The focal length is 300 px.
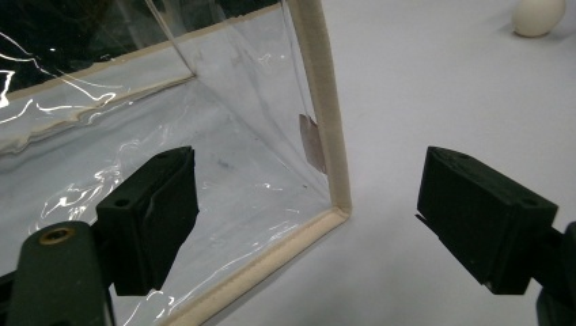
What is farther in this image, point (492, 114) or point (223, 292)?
point (492, 114)

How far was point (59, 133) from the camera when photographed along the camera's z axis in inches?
10.80

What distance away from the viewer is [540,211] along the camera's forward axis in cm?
6.4

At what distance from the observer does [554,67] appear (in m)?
0.26

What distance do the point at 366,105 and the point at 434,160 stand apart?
0.545 ft

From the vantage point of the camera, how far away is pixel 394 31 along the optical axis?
13.73 inches

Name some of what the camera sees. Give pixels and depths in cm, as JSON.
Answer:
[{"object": "ball", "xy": [540, 18], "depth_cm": 28.0}]

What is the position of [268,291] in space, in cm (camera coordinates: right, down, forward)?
(-1.0, 6.3, 14.4)

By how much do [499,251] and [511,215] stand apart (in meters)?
0.01

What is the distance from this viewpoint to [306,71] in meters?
0.12

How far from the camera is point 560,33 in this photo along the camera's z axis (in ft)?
0.98

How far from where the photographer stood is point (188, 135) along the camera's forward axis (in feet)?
0.81

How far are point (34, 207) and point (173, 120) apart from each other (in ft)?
0.39

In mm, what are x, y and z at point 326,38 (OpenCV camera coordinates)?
(14, -46, 108)

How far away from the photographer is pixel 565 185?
0.546 ft

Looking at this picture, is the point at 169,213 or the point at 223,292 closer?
the point at 169,213

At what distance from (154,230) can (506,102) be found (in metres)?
0.26

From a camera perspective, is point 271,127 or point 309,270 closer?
point 309,270
